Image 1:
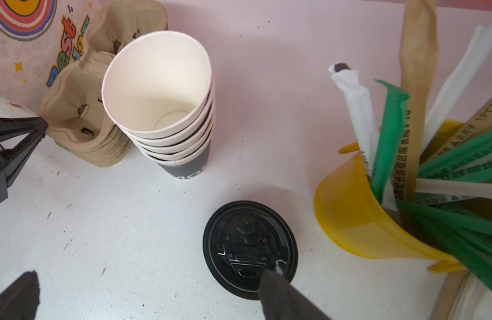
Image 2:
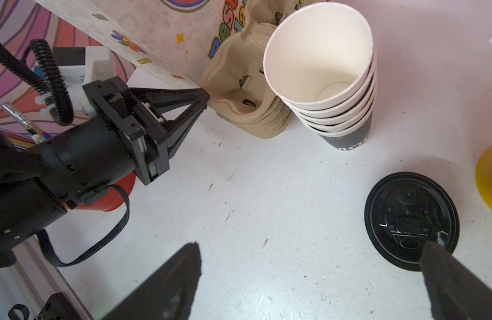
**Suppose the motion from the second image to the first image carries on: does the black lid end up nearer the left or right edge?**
Left.

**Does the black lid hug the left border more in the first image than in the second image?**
Yes.

